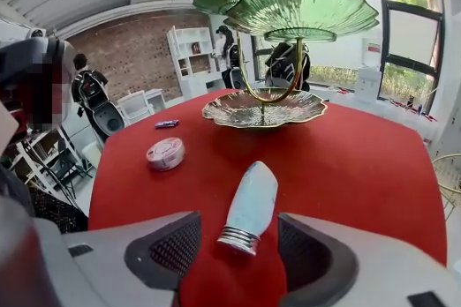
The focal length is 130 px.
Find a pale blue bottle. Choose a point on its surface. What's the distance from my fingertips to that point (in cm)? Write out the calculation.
Where the fingertips would meet: at (230, 210), depth ≈ 10.7 cm
Pale blue bottle: at (253, 193), depth ≈ 11.3 cm
Forward = object depth − fingertip depth = 11.3 − 10.7 = 0.6 cm
Right of the fingertips ≈ 2.0 cm
Down from the fingertips ≈ -1.3 cm
Straight-line distance = √(forward² + right² + down²) = √(0.6² + 2.0² + (-1.3)²) = 2.5 cm
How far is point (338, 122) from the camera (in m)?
0.26
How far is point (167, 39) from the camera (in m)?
2.34
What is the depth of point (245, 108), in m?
0.33
